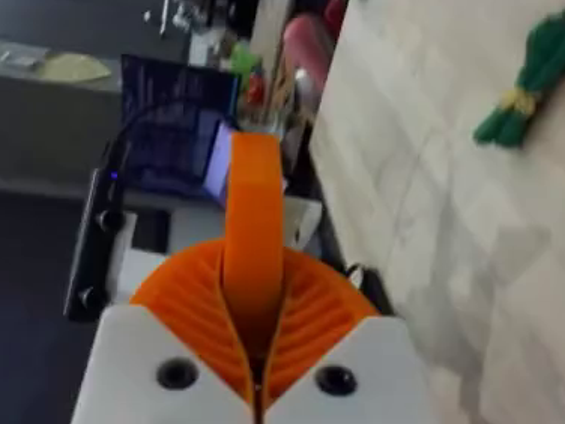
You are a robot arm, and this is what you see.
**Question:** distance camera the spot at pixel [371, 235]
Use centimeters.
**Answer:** ~65.1 centimeters.

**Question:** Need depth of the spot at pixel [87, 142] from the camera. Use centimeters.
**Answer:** ~302.4 centimeters.

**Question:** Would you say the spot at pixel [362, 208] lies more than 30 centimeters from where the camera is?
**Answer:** Yep.

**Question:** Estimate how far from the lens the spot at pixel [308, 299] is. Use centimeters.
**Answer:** ~13.8 centimeters.

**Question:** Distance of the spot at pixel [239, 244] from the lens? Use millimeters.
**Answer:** ~141 millimeters.

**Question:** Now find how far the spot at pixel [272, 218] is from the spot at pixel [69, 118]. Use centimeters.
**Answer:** ~308.0 centimeters.

